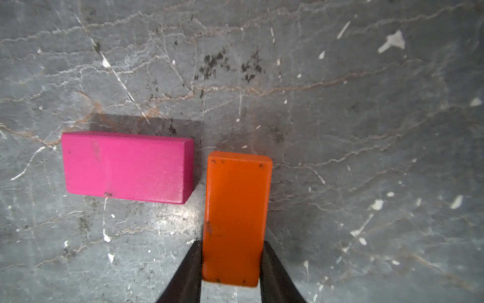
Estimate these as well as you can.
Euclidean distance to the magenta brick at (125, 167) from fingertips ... 6.9 centimeters
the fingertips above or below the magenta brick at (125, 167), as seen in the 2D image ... below
